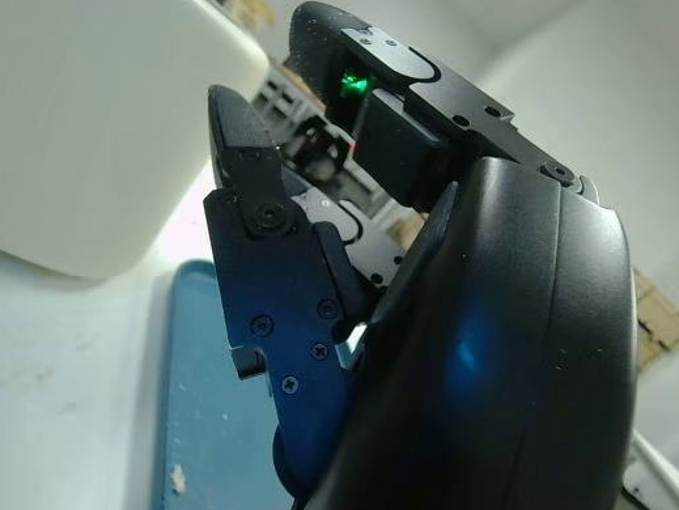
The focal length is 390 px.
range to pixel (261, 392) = 263mm
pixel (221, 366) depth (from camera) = 259mm
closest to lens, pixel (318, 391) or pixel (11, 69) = Pixel (318, 391)
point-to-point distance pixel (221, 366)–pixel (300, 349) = 203mm
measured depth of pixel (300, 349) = 76mm
